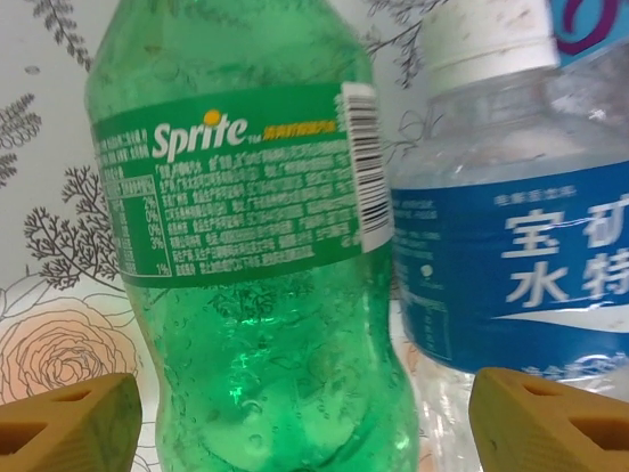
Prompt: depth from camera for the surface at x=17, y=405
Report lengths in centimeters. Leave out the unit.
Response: 8

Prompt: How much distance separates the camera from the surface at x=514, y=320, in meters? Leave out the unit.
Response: 0.10

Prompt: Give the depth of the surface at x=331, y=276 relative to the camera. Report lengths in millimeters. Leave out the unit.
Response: 82

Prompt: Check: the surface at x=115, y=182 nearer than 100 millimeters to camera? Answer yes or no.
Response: Yes.

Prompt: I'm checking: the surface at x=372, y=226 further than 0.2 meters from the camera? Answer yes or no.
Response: No.

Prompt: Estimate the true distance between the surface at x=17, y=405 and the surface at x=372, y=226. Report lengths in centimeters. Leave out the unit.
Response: 7

